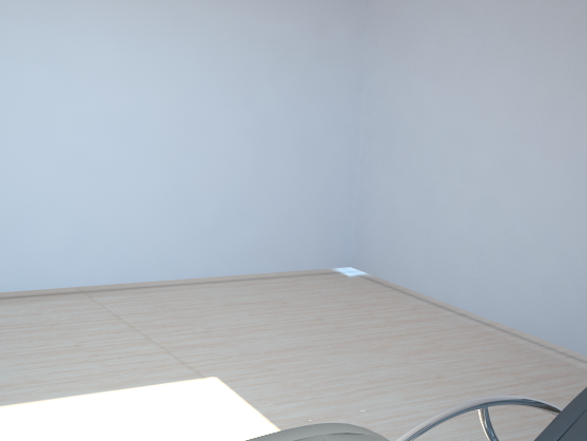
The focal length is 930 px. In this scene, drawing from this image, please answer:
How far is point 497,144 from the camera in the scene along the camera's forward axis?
6308 mm

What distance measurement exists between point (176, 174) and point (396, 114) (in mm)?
1771

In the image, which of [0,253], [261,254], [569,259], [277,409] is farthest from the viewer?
[261,254]

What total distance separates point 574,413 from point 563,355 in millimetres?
2861

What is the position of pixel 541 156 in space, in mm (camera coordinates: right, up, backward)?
(1596, 411, -5988)

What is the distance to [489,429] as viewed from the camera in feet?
9.93

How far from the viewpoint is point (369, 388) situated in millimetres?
5013

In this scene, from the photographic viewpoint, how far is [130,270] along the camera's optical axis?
22.1 ft

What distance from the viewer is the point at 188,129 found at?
267 inches

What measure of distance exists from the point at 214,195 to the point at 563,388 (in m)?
2.98

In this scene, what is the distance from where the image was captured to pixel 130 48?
6447 mm

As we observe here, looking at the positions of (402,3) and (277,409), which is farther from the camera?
(402,3)

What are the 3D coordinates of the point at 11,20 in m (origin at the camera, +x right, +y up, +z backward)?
(-1.81, 1.28, -5.99)

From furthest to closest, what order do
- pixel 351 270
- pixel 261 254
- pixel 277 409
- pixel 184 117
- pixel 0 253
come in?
pixel 351 270, pixel 261 254, pixel 184 117, pixel 0 253, pixel 277 409

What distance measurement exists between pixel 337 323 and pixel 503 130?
171 cm

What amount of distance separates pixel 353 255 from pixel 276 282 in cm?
82

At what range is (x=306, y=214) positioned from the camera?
7476mm

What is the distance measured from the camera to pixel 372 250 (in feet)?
24.7

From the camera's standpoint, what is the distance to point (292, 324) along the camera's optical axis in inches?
242

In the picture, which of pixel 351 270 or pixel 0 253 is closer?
pixel 0 253

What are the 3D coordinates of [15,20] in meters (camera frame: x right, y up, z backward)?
(-1.79, 1.28, -6.01)

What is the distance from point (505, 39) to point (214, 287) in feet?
9.00

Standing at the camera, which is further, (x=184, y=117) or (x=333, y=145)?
(x=333, y=145)
